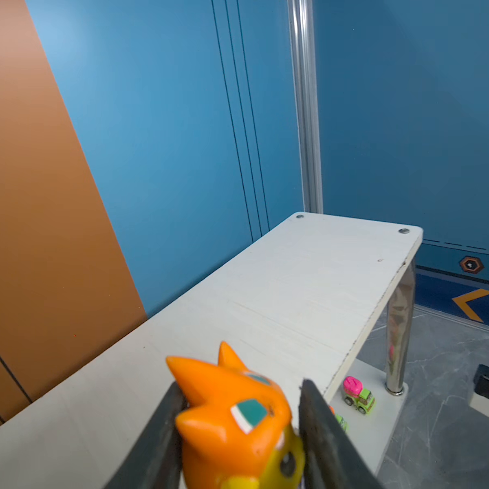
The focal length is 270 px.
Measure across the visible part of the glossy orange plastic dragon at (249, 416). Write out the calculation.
True size ≈ 3.1 cm
Endpoints: (177, 427), (290, 410)
Apparent size = √((290 − 177)² + (427 − 410)²) = 114 px
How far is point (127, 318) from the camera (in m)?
0.504
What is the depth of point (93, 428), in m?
0.209
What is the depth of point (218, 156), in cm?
59.6
